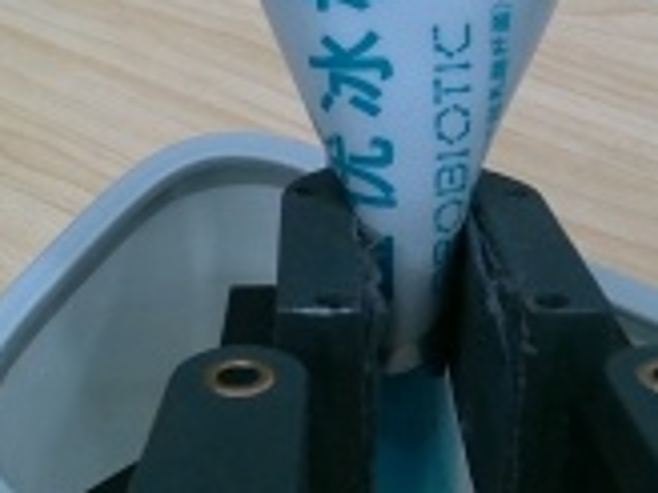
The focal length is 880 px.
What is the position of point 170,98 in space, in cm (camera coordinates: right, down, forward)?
(-5.8, -5.5, 31.9)

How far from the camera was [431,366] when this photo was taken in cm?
9.7

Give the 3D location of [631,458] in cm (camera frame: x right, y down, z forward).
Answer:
(2.2, 1.6, 6.5)

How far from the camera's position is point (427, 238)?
0.090 m

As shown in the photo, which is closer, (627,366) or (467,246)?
(627,366)

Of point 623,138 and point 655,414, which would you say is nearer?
point 655,414

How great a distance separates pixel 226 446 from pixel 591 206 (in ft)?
0.793

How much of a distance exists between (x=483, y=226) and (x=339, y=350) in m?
0.023

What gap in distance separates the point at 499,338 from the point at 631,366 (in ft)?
0.040

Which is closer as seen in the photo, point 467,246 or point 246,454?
point 246,454

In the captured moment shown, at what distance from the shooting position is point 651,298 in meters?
0.125

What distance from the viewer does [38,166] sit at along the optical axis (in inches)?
11.81

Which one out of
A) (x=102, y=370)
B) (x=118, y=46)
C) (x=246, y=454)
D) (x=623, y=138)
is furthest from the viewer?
(x=118, y=46)

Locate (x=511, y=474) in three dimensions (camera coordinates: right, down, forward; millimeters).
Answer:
(16, 20, 80)

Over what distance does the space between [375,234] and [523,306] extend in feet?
0.065

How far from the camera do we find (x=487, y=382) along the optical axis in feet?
0.277

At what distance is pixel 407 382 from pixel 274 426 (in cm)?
3.3

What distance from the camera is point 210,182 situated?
0.501ft

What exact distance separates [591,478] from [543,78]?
0.864 ft

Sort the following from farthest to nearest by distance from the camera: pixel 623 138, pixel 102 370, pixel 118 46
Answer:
pixel 118 46, pixel 623 138, pixel 102 370

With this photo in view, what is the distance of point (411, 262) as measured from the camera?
0.091m

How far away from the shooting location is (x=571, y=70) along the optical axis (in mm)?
322

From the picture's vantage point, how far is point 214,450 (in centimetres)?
6.3
